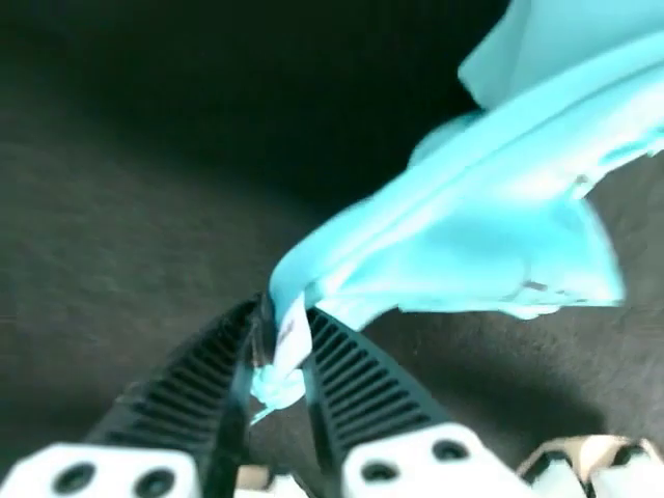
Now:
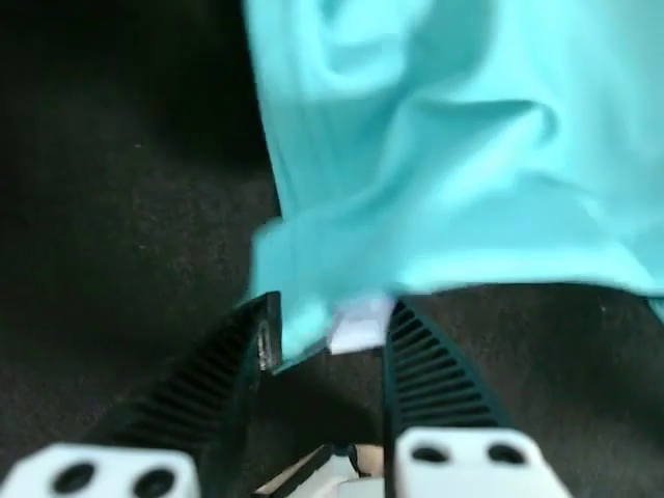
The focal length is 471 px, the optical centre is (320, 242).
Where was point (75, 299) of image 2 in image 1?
[36, 429]
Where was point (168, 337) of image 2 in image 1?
hidden
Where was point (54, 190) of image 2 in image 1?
[25, 346]
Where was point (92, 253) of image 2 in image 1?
[50, 392]
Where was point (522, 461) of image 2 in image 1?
on the gripper
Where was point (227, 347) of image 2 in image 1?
on the gripper
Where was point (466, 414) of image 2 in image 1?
on the gripper
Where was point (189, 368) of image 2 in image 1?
on the gripper
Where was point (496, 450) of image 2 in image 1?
on the gripper
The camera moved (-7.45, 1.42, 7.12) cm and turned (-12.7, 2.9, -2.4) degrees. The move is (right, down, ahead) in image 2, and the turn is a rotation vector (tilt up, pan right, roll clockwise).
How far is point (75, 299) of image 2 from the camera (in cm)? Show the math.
Match in image 1: (36, 429)
Lens distortion: small
Without the rotation = (36, 429) rotated by (12.7, -2.9, 2.4) degrees = (15, 308)
Shift in x = 15 - 75 = -60 px
Pixels from centre = 15 - 320 = -305 px
Depth = (focal length × move right - pixels from centre × move ahead) / shift = (471 × (-7.45) - (-305) × 7.12) / (-60) = (-3508.95 - (-2171.6)) / (-60) = -1337.35 / (-60) = 22.3 cm
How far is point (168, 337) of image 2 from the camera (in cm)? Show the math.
Match in image 1: hidden, so can't triangulate
Estimated depth ≈ 22.7 cm
